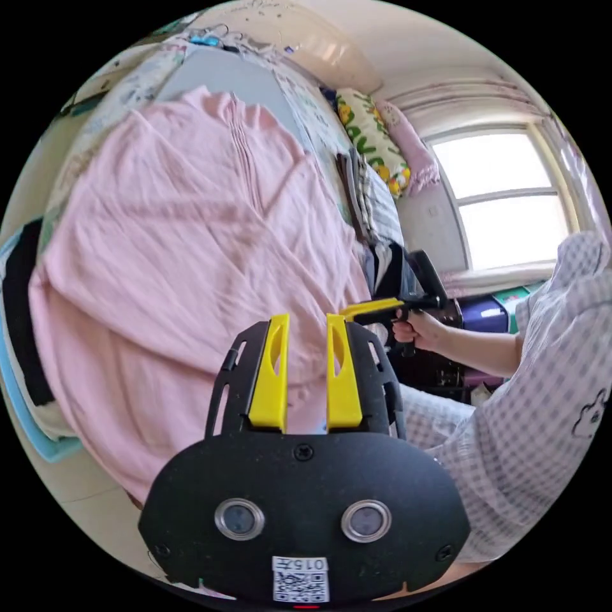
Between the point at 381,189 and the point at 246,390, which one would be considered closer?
the point at 246,390

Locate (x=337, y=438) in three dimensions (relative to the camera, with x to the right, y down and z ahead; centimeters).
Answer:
(0.9, 4.1, 5.0)

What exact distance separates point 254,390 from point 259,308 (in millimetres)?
155

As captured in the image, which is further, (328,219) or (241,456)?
(328,219)

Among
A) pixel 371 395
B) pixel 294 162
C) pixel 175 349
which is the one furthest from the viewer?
pixel 294 162

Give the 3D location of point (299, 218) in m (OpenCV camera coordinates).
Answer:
(-0.018, -0.176, 0.306)

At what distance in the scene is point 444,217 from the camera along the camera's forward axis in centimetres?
113.0

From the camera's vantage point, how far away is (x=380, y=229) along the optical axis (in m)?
0.55

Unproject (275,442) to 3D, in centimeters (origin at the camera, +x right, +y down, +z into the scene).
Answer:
(-1.1, 4.2, 4.8)

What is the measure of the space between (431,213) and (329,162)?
1261 millimetres

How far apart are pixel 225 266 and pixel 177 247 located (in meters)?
0.06

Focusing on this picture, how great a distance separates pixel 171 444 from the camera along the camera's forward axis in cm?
11.6

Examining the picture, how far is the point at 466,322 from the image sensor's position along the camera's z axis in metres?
0.87

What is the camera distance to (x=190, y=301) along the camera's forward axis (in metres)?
0.16

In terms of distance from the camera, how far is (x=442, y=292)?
0.829ft

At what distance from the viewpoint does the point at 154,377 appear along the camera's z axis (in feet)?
0.39

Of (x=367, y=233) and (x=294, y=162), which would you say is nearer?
(x=294, y=162)

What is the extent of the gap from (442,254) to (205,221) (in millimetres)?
1710

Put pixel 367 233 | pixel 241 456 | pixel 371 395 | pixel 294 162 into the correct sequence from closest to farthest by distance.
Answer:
pixel 241 456 < pixel 371 395 < pixel 294 162 < pixel 367 233

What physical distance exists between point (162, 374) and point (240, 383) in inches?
4.70

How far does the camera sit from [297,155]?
32.2 centimetres

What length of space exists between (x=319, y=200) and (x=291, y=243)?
0.19m

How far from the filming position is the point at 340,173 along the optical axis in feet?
1.70
